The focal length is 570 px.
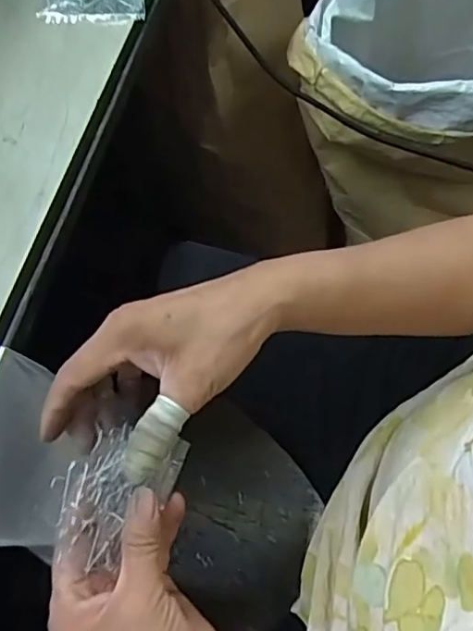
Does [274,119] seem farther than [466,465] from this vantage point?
Yes

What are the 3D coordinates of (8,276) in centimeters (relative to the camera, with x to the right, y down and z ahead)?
(-15.7, -2.7, 38.9)

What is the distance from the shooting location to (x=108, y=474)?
323mm

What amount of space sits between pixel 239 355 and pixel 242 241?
1.976ft

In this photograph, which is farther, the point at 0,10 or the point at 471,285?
the point at 0,10

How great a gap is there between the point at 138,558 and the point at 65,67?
1.262 ft

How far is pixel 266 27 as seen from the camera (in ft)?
2.227

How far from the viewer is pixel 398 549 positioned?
1.021 feet

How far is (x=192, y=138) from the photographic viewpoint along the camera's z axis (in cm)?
76.0

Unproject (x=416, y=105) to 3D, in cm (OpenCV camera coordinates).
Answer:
(17.8, -21.0, 56.3)

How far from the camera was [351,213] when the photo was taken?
908 millimetres

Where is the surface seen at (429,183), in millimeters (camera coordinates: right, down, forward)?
(259, -178, 770)

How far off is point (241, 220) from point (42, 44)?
1.440ft

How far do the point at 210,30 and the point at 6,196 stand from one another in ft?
1.158

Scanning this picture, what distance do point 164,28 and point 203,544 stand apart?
80.1 cm

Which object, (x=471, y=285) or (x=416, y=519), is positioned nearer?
(x=416, y=519)

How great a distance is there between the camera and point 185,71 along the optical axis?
0.676 m

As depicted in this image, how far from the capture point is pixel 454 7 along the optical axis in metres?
0.816

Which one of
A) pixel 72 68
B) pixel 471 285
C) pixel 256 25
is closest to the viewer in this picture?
pixel 471 285

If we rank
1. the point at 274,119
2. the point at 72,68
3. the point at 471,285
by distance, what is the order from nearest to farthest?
the point at 471,285, the point at 72,68, the point at 274,119

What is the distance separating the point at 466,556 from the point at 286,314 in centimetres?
14.2

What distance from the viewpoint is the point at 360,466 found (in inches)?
16.30

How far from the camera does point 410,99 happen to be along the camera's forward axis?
0.559 m
